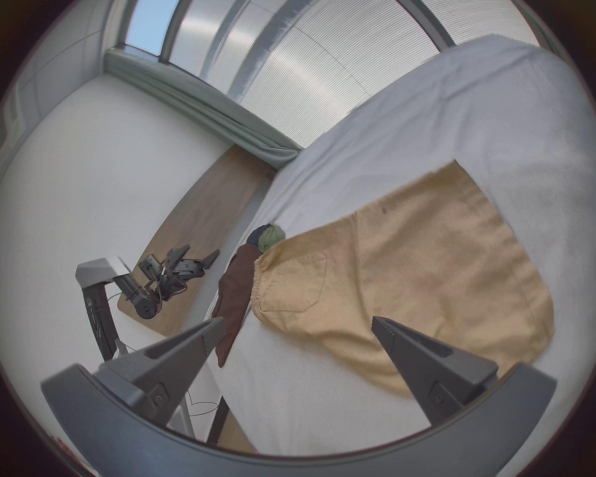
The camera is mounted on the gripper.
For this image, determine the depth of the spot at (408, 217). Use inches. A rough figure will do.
Approximately 8 inches.
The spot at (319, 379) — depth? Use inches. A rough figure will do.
I'd estimate 7 inches.
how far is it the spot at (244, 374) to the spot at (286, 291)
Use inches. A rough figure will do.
~10 inches
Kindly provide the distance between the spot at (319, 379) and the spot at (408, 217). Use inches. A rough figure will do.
Somewhere around 10 inches.
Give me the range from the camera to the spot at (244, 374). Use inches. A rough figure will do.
Roughly 12 inches from the viewpoint.
